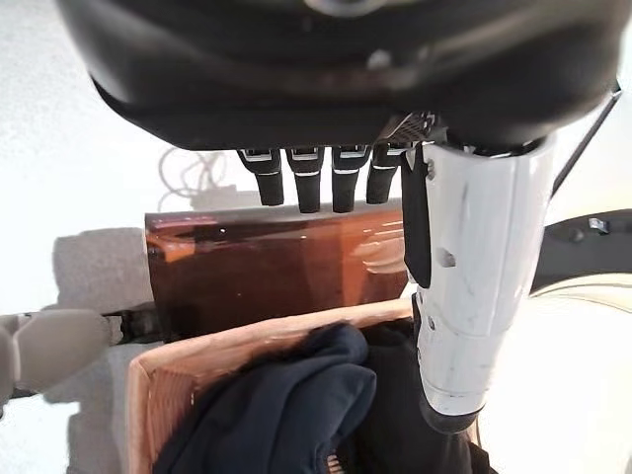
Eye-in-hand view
Question: Which one is closer to the lens, the surface at (334, 324) or the surface at (309, 447), in this image?
Answer: the surface at (309, 447)

Question: Give me the depth of the surface at (147, 409). (in centimeters)
Answer: ~18.5cm

Question: how far away is the surface at (209, 248) from the camera in this shot
(in centimeters)
Answer: ~22.8cm

Question: which of the surface at (168, 173) and the surface at (204, 364) does the camera see from farther away
Answer: the surface at (168, 173)

Question: Taking depth into account, what's the distance between the surface at (334, 324) and the surface at (205, 249) in centimeters?
Answer: ~10.6cm

Question: Tell me how far into the scene the surface at (205, 249) sits, measured from the camera. (in centimeters)
Answer: ~22.8cm

